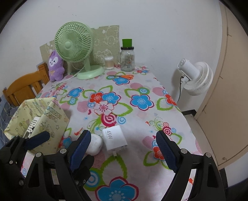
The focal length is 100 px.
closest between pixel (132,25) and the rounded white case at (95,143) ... rounded white case at (95,143)
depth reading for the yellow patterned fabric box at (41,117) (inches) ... 6.0
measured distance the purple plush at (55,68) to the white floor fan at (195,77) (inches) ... 36.6
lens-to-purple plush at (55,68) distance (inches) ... 18.0
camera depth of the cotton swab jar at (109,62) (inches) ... 20.8
